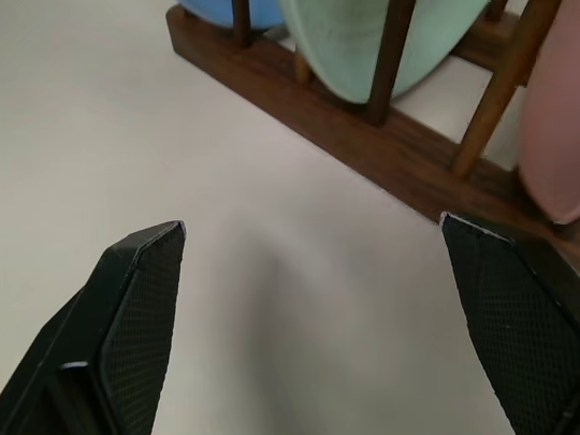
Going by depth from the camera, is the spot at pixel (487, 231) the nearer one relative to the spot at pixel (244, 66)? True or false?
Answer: true
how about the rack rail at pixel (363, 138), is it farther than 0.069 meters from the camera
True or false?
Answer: true
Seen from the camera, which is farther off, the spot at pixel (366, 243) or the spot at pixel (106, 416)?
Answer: spot at pixel (366, 243)
